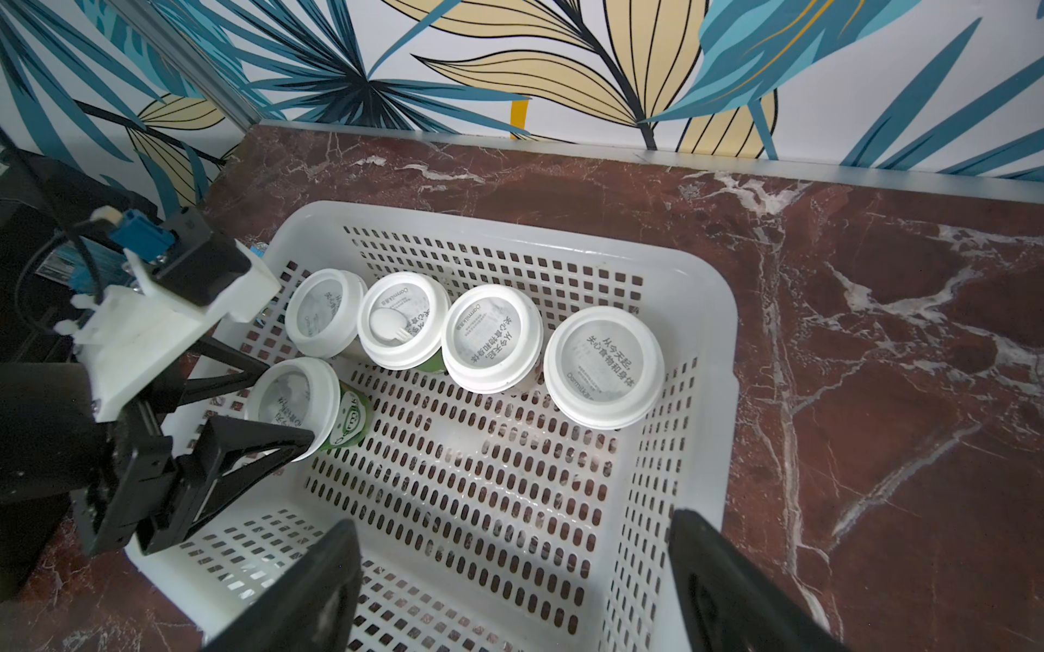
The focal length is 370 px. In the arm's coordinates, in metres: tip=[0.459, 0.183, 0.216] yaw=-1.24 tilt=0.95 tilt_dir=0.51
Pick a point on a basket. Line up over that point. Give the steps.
Basket: pixel (513, 510)
Spot straight below the gripper: (579, 520)
Offset right in the picture ≈ -0.050 m
Offset up in the picture ≈ 0.006 m
Picture right, in the arm's axes = (cos(yaw), sin(yaw)) = (cos(-1.24), sin(-1.24)) = (0.325, -0.946)
Picture up, in the arm's axes = (-sin(yaw), cos(yaw)) = (0.946, 0.325)
Move = offset right × picture right + offset up × picture up = -0.050 × (0.325, -0.946) + 0.006 × (0.946, 0.325) = (-0.011, 0.049) m
Goal = tip + move = (0.459, 0.183) + (-0.011, 0.049) = (0.448, 0.232) m
Length of the move = √((-0.011)² + 0.049²) = 0.050 m
Lined up before the move (within 0.02 m)? 0.050 ≥ 0.02, so no
